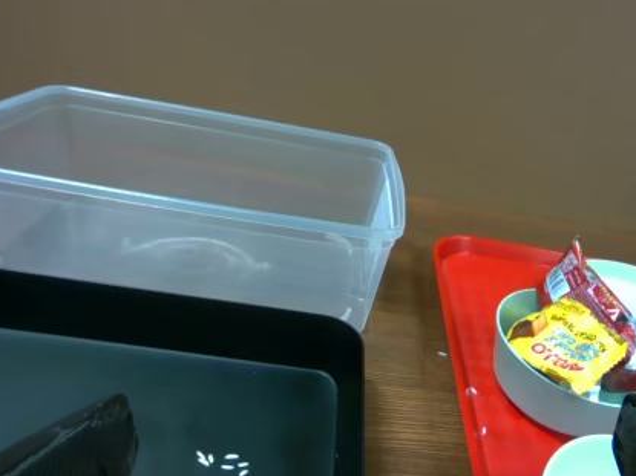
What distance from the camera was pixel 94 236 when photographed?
0.34m

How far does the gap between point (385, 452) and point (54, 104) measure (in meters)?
0.40

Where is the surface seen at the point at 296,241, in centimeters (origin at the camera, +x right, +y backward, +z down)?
(-1.3, -32.4, 0.2)

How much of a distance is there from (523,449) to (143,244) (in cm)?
27.9

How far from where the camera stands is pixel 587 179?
593 mm

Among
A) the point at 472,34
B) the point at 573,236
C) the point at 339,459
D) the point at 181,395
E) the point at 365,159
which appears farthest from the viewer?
the point at 573,236

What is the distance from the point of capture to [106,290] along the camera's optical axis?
0.33m

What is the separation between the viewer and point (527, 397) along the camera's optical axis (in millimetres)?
314

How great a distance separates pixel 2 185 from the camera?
0.33 metres

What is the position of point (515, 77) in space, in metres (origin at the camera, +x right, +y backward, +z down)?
(0.226, -0.546, -0.185)

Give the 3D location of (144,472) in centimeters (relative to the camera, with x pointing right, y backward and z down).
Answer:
(-8.8, -26.5, 12.0)

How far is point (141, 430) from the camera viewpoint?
28.7 cm

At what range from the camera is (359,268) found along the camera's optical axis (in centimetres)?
33.9

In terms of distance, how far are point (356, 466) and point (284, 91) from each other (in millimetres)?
436

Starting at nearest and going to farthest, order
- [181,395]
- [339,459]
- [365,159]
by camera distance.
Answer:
1. [339,459]
2. [181,395]
3. [365,159]

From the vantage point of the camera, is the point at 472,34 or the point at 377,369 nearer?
the point at 377,369

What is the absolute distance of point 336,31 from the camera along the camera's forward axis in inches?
21.39

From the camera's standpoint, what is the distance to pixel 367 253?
1.074ft

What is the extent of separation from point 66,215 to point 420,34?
0.40 metres

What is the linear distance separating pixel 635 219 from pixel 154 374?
1.991 feet

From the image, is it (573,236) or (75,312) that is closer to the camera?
(75,312)

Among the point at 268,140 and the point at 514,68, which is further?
the point at 514,68

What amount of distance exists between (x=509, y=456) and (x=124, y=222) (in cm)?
28.3
